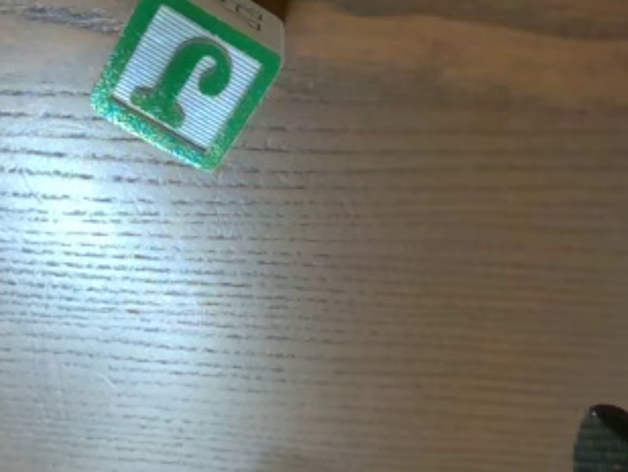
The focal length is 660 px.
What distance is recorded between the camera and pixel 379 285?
0.627 feet

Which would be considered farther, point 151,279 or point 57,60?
point 151,279

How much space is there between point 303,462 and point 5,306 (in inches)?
4.40

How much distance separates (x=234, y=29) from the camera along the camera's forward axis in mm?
122

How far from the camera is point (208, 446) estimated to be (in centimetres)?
22.3

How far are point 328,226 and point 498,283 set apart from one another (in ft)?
0.169

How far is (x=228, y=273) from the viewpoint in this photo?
18.7 cm

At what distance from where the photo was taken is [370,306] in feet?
0.638

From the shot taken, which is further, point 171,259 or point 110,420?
point 110,420

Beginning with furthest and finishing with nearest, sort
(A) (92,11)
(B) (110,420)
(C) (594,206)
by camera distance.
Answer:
1. (B) (110,420)
2. (C) (594,206)
3. (A) (92,11)

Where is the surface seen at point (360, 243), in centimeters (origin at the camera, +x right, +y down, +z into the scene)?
(1.2, 0.2, 18.3)

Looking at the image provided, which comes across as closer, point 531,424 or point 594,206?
point 594,206

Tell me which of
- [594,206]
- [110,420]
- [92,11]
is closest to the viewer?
[92,11]

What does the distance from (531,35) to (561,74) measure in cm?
1.3

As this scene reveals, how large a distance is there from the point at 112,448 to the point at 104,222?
3.55 inches

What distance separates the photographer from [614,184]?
6.97 inches

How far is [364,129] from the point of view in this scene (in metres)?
0.166

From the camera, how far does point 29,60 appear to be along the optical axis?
0.152 meters

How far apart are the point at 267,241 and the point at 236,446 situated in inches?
3.23

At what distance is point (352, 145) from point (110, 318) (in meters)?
0.089

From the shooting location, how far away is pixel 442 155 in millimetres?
171

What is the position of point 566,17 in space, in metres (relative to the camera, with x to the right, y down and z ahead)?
(0.057, -0.050, 0.154)

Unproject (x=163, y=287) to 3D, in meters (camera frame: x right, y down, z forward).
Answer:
(-0.044, 0.015, 0.189)
